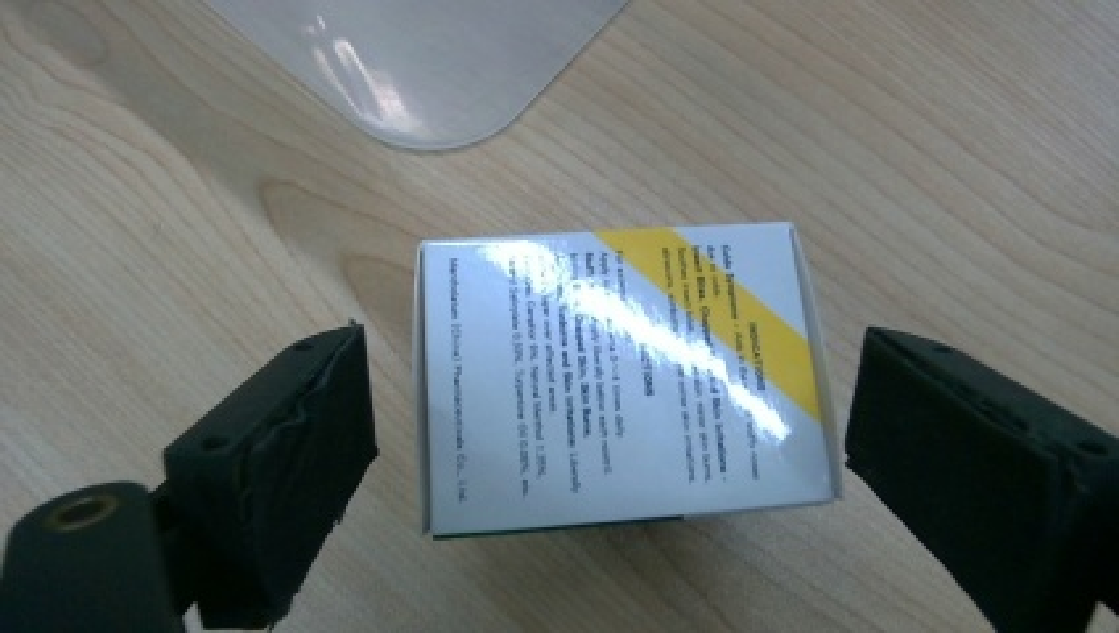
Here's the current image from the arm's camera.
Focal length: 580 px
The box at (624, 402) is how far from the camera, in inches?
3.3 in

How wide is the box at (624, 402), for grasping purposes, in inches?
1.7 in

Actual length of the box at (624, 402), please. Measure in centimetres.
6.1 cm

